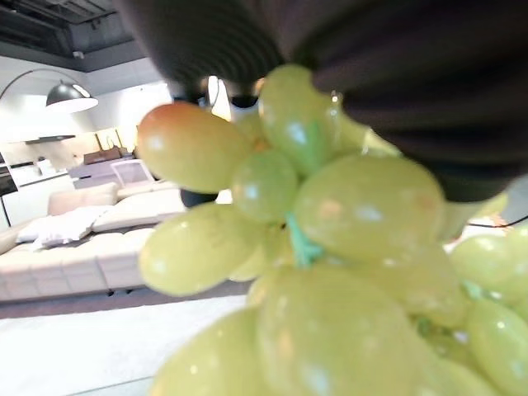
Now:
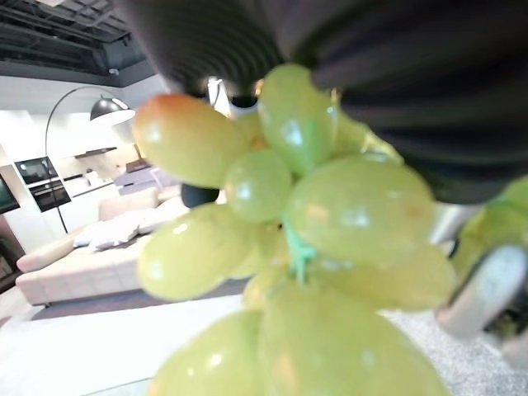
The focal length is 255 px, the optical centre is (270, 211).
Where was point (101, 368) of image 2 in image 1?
[40, 377]
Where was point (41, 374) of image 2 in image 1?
out of view
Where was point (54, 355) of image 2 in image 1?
out of view
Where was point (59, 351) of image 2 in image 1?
out of view
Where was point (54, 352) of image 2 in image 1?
out of view
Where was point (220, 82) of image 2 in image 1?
on the gripper
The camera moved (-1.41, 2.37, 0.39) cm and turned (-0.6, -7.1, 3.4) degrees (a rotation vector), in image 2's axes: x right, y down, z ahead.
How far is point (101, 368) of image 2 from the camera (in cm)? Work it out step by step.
Same point in image 1: (40, 377)
Lens distortion: small
With the camera's turn undone = (40, 377) rotated by (0.6, 7.1, -3.4) degrees = (102, 369)
Shift in x = 102 - 101 = 1 px, too small to triangulate
Depth by eye: about 133.5 cm
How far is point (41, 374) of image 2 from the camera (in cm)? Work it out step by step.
Same point in image 1: out of view, so can't triangulate
Depth by eye: about 139.7 cm
